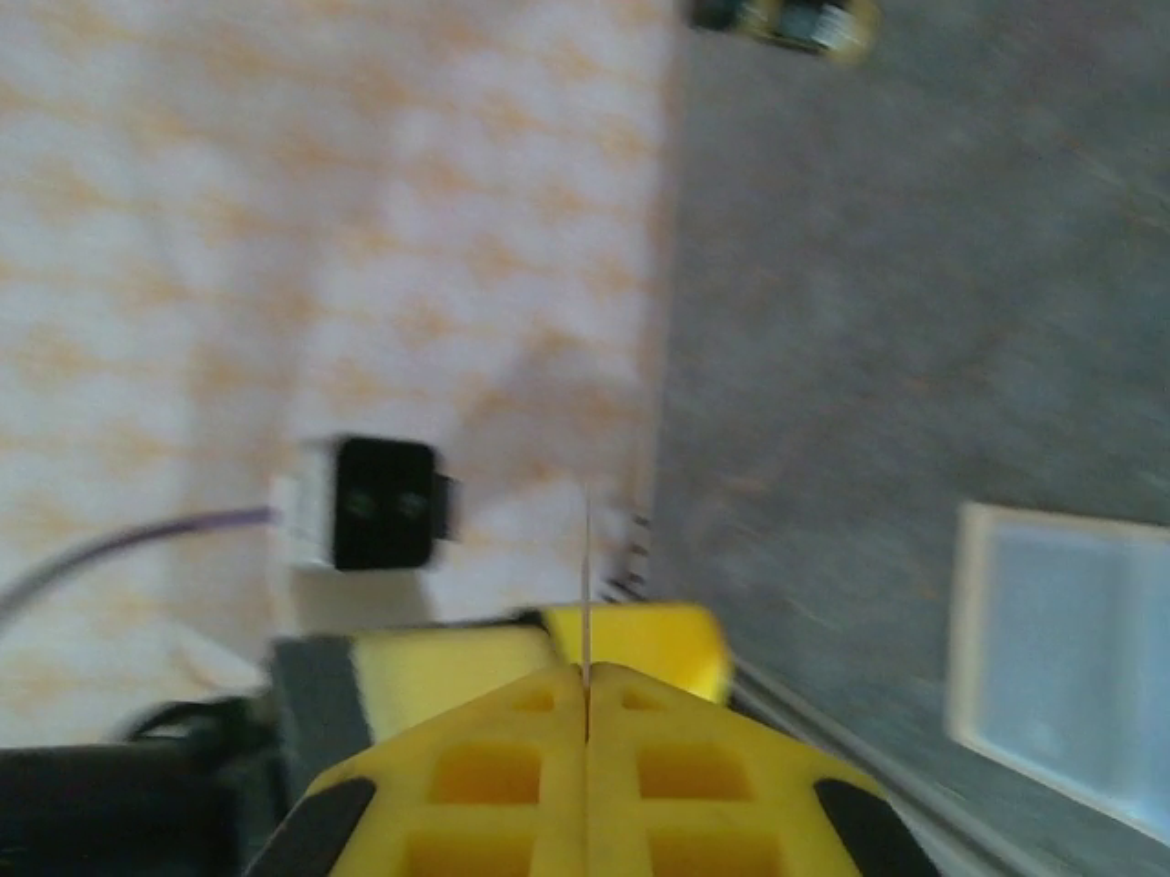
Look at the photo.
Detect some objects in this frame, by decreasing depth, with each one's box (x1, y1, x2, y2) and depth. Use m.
1. white tray: [947, 504, 1170, 842]; 0.272 m
2. black and white camera: [289, 435, 453, 572]; 0.215 m

